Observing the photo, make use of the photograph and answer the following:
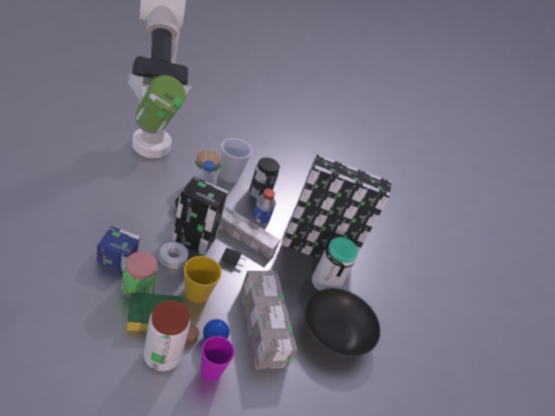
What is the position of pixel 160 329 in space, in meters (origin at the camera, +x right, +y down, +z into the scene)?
(-0.214, 0.223, 0.963)

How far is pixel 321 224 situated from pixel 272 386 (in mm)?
417

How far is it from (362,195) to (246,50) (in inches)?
44.19

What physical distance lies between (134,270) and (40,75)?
88.9cm

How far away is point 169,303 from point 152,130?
14.49 inches

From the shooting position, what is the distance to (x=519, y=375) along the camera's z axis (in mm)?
1292

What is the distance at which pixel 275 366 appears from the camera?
1.125 m

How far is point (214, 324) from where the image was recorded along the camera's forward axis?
1102 mm

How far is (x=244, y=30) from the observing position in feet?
7.352

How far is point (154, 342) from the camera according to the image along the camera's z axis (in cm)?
99.4

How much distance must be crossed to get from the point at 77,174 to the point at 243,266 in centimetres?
50.8

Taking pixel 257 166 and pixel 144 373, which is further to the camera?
pixel 257 166

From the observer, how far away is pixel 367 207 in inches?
49.20

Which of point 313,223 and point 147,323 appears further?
point 313,223

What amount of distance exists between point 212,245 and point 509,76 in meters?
2.041

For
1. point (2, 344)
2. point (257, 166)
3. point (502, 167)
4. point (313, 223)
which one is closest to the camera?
point (2, 344)

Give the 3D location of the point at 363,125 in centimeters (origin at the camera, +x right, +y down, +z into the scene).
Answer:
(32.0, -30.8, 194.6)

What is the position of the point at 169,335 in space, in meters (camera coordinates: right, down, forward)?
(-0.200, 0.236, 0.974)

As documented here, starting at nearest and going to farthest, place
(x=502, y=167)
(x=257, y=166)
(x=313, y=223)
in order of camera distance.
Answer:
(x=313, y=223)
(x=257, y=166)
(x=502, y=167)

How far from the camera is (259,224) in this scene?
4.639 ft

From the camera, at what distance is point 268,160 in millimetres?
1458

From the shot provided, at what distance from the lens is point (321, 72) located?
2.157 meters
